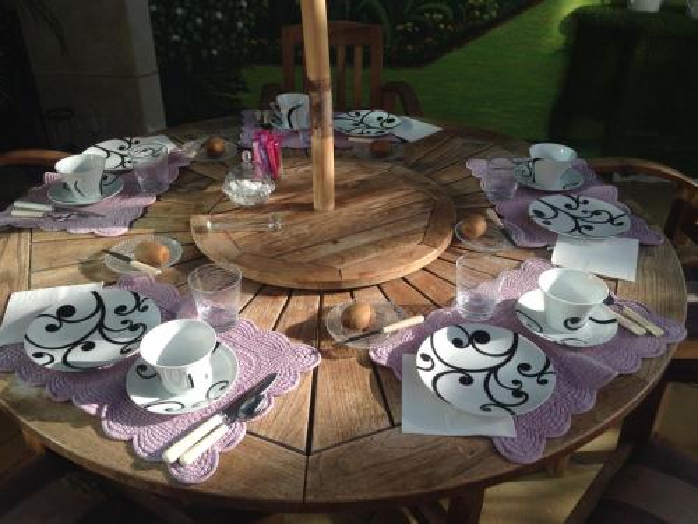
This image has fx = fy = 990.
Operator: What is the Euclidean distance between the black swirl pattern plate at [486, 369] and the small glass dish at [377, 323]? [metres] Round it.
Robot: 0.2 m.
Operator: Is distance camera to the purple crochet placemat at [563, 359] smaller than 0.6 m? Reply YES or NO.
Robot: NO.
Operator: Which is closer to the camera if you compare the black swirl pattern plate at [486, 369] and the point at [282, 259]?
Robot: The black swirl pattern plate at [486, 369].
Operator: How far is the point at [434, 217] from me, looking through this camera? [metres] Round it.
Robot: 1.8 m.
